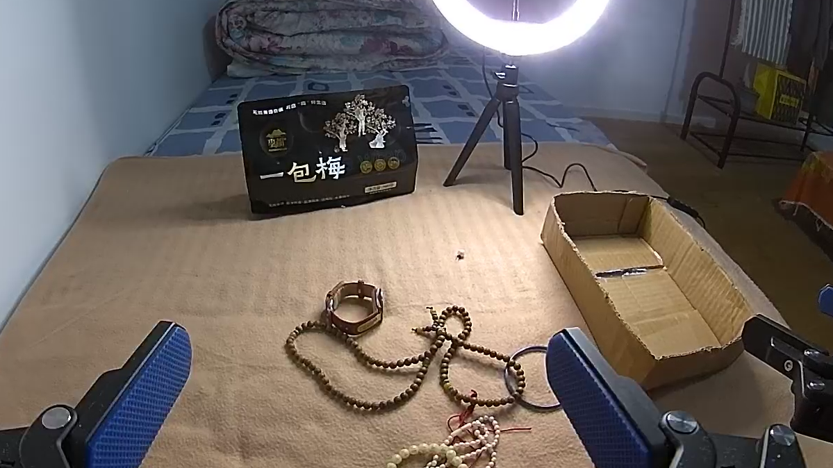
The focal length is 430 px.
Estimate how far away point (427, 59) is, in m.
1.298
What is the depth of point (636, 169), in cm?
71.0
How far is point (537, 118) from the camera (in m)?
0.943
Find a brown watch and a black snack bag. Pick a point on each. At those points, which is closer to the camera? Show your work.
Brown watch: at (349, 289), depth ≈ 43.7 cm
Black snack bag: at (330, 148), depth ≈ 56.5 cm
Compare the depths: 43.7 < 56.5
Closer to the camera: brown watch
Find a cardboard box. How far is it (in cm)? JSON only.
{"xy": [666, 314], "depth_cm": 38.0}
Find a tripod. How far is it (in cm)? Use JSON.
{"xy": [504, 98], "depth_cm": 56.4}
